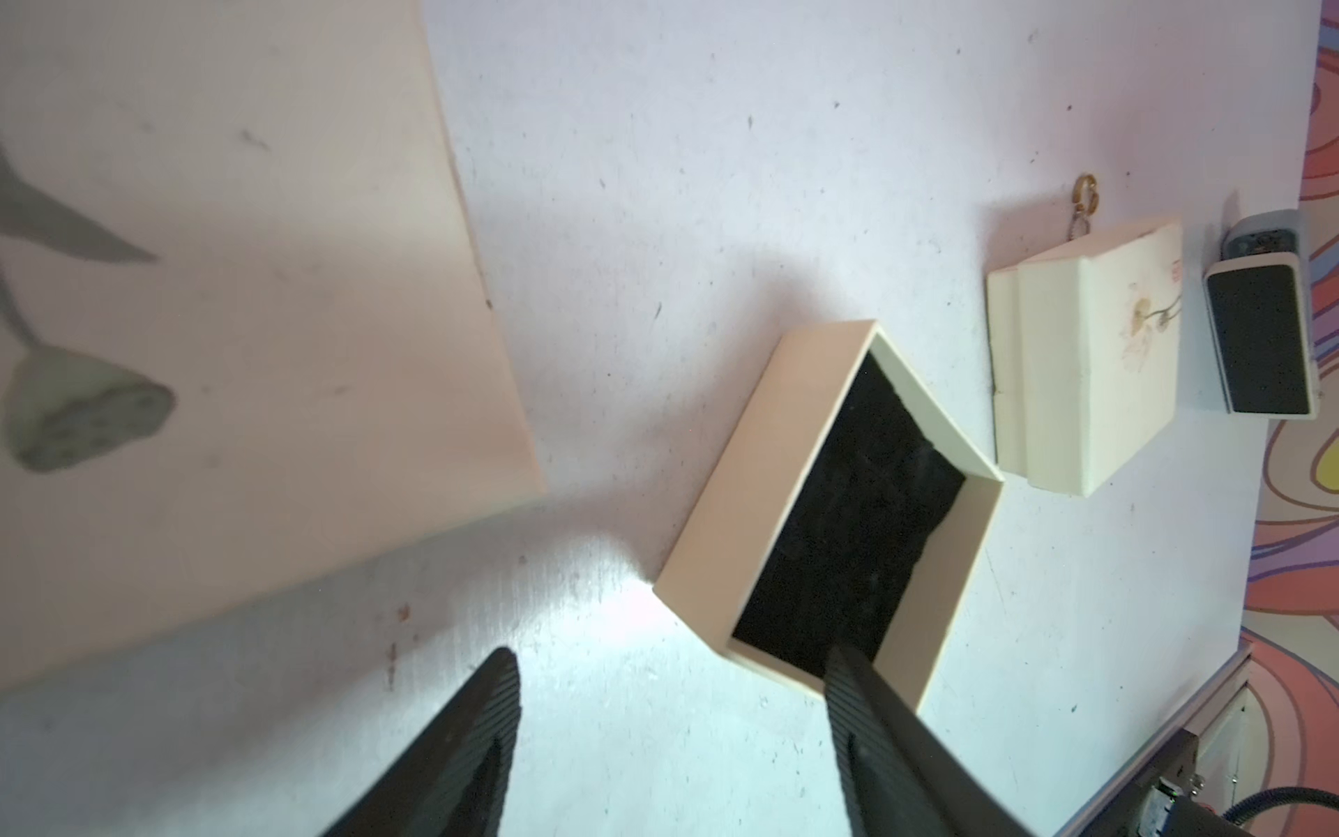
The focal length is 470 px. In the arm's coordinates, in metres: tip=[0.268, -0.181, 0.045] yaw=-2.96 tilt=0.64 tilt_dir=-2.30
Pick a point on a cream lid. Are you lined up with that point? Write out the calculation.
Cream lid: pixel (216, 290)
Going straight down, the gripper lands at: (606, 604)
Error right in the image: about -0.067 m
Error up in the image: about 0.069 m
Image right, in the arm's axes = (cos(yaw), sin(yaw)) = (cos(-2.96), sin(-2.96)) = (-0.984, -0.181)
Image up, in the arm's axes = (-sin(yaw), cos(yaw)) = (0.181, -0.984)
Move = error right * image right + error up * image up = -0.067 * (-0.984, -0.181) + 0.069 * (0.181, -0.984) = (0.078, -0.056) m
Goal = tip + move = (0.268, -0.181) + (0.078, -0.056) = (0.346, -0.237) m
Length of the move = sqrt(0.078^2 + (-0.056)^2) = 0.096 m
Lined up (within 0.02 m)? 0.096 >= 0.02, so no
